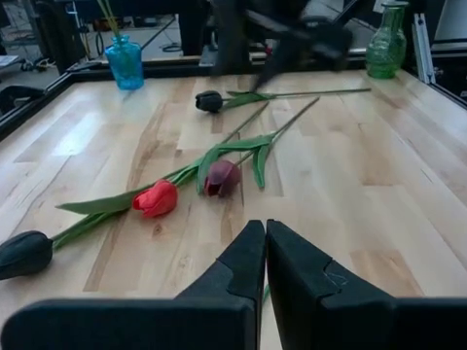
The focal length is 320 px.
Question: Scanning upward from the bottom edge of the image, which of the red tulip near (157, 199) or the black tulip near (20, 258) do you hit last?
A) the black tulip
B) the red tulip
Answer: B) the red tulip

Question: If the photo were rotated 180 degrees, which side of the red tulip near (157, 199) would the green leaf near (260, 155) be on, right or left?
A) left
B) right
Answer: A) left

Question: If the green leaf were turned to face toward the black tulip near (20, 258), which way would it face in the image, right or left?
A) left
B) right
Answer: A) left

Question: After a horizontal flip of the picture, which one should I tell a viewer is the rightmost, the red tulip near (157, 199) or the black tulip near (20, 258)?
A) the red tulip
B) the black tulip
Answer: B) the black tulip

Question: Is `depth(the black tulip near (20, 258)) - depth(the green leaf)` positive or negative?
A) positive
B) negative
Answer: B) negative

